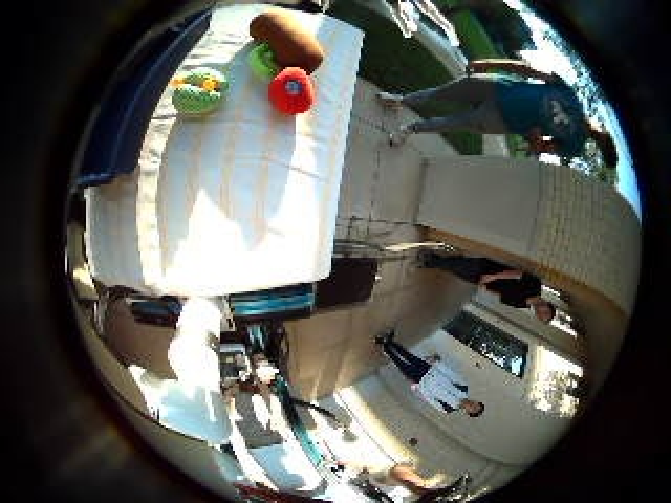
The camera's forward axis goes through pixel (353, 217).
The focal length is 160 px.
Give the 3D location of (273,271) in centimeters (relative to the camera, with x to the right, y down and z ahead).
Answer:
(-15.4, 8.2, 29.5)

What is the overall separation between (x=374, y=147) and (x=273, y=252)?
1.217 m

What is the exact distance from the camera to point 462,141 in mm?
1969

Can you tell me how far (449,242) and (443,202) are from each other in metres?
0.454

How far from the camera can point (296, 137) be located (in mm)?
262

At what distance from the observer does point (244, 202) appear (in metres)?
0.241

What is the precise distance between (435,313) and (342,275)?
306.8cm

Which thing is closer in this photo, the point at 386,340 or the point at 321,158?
the point at 321,158

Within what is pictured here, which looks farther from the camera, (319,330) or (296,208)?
(319,330)

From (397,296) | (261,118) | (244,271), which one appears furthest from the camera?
(397,296)

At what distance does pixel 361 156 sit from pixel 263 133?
104.9 cm

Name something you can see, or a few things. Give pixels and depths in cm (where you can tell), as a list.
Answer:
- brown toy (288,36)
- red toy (292,91): 18.4 cm
- table (231,189): 22.5 cm
- low pale wall (550,221)
- yellow-green toy (200,91)

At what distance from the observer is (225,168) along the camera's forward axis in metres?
0.210

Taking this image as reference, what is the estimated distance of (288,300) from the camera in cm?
39.6

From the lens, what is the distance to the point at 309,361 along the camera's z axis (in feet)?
4.514

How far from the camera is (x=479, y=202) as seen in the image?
44.30 inches

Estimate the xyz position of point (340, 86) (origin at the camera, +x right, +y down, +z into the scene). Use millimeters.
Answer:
(-21, -323, 275)

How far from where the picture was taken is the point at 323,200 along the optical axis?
0.322 m
